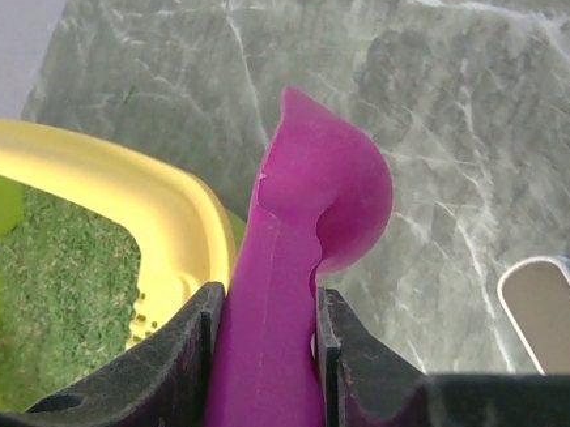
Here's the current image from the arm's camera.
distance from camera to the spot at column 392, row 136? 33.3 centimeters.
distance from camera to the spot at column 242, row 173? 40.5 centimeters.
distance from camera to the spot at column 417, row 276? 30.8 centimeters.
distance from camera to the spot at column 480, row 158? 29.8 centimeters.
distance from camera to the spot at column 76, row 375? 42.6 centimeters.
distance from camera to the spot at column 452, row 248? 29.9 centimeters.
